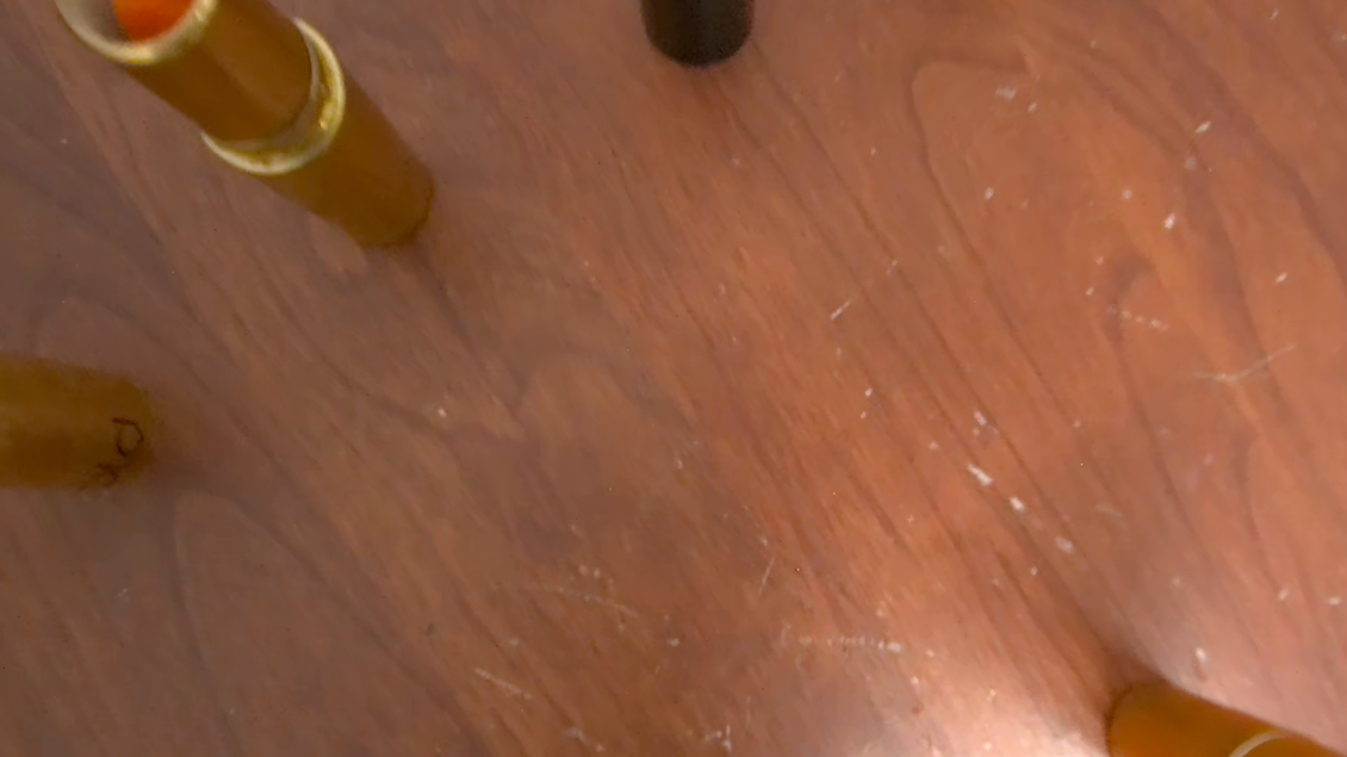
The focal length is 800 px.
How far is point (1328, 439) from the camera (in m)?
0.149
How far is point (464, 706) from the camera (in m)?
0.139
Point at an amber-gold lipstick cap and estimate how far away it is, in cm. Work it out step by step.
Position in the image: (242, 67)
Endpoints: (197, 126), (288, 19)
Span in pixels = sqrt((288 - 197)^2 + (126 - 19)^2) = 140 px
Actual span ≈ 1.6 cm
Distance from the camera = focal length * actual span / span in pixels = 800 * 1.6 / 140 = 9.1 cm
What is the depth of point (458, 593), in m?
0.140
